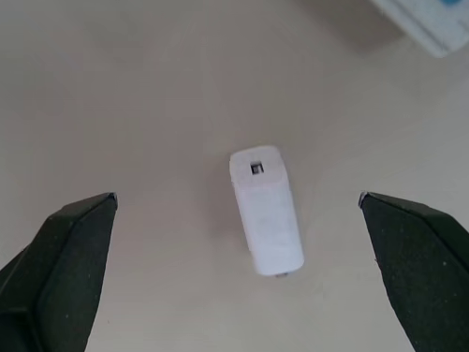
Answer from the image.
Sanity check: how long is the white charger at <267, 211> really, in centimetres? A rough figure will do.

about 5 cm

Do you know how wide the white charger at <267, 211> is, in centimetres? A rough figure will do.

about 2 cm

